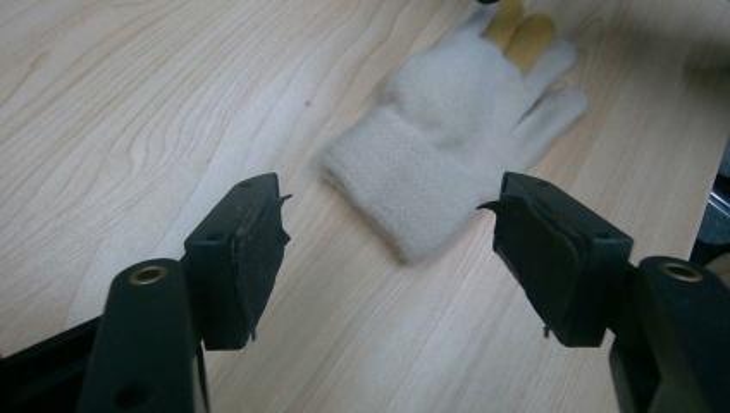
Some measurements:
(1) What depth would a depth sensor at the camera report for the cream glove at column 448, row 129, in cm?
Solution: 20.3 centimeters.
(2) Assess if the point at column 216, row 110 is at a larger distance from the camera than the point at column 303, row 360.
Solution: Yep.
(3) Does the point at column 198, row 71 appear closer to the camera than the point at column 123, row 210 in this picture?
Solution: Nope.
(4) For this image, is the point at column 612, row 209 less than 53 centimeters away from the camera?
Solution: Yep.
(5) Is the point at column 123, row 159 more distant from the camera than 14 centimeters?
Solution: Yep.
